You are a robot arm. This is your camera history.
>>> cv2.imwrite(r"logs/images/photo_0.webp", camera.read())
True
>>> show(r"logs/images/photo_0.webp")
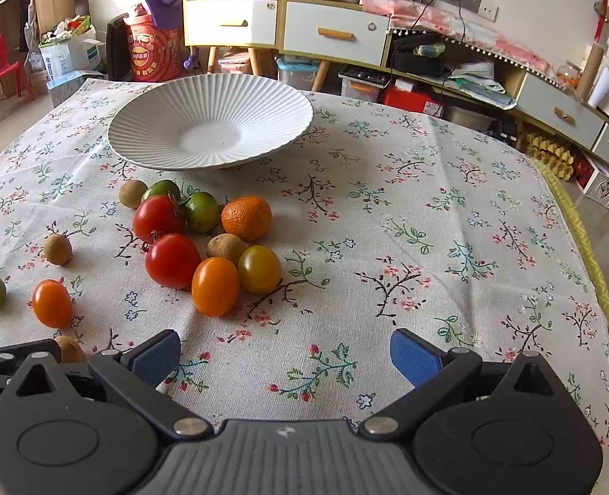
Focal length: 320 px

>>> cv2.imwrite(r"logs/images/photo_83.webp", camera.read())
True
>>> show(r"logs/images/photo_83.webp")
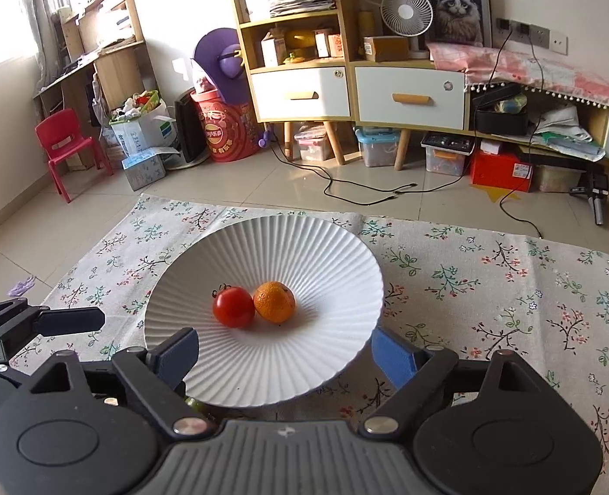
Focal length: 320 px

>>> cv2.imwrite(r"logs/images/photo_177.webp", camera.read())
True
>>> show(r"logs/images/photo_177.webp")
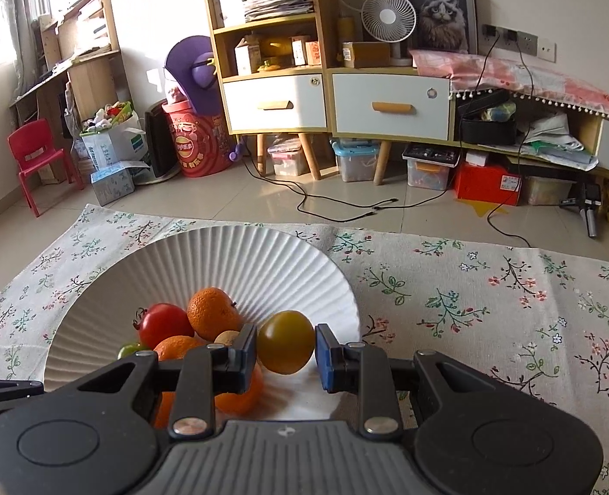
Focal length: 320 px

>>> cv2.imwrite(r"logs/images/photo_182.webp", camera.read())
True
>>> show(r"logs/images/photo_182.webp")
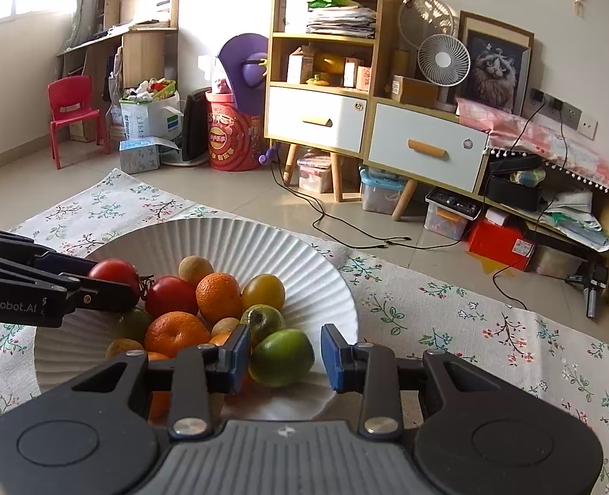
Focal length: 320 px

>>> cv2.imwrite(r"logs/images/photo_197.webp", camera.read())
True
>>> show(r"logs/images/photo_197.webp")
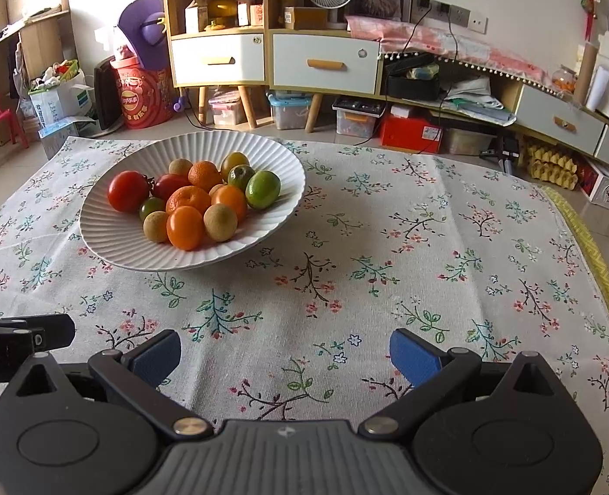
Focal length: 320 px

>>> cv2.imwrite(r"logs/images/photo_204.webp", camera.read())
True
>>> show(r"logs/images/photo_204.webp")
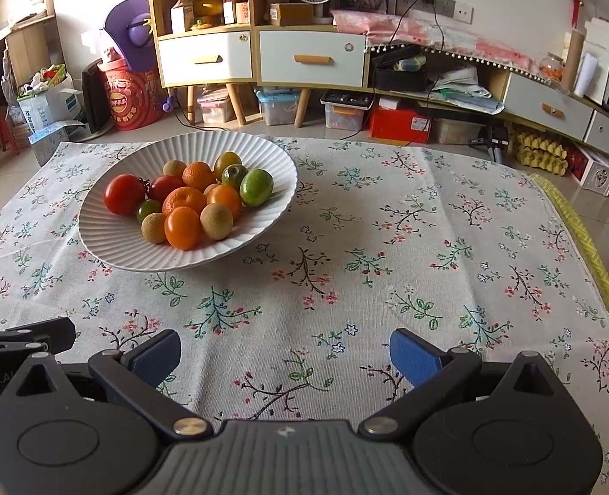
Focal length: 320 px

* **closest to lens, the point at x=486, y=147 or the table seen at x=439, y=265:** The table seen at x=439, y=265.
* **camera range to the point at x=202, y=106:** 47 in.
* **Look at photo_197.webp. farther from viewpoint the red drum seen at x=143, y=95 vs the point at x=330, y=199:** The red drum seen at x=143, y=95.
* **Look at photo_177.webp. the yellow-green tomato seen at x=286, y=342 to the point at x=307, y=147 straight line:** 42 in.
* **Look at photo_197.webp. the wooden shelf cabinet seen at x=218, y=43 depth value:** 38 in.
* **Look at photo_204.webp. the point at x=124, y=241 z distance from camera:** 10 in.
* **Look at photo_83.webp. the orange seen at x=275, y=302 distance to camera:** 11 in.
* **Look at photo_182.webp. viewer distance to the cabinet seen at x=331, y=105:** 40 in.
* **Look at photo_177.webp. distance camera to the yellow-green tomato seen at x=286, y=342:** 5 in.
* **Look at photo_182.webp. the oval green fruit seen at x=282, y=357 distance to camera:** 6 in.
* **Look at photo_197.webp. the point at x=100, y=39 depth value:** 47 in.
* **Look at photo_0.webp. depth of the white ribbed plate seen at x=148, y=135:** 12 in.
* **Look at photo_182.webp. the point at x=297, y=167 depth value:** 50 in.
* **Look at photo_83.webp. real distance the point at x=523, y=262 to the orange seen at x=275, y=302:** 10 in.
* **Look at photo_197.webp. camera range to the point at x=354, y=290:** 10 in.
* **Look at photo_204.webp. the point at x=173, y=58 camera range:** 40 in.
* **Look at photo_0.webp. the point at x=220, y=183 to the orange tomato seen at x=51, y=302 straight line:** 7 in.
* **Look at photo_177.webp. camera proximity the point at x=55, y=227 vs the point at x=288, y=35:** The point at x=288, y=35.
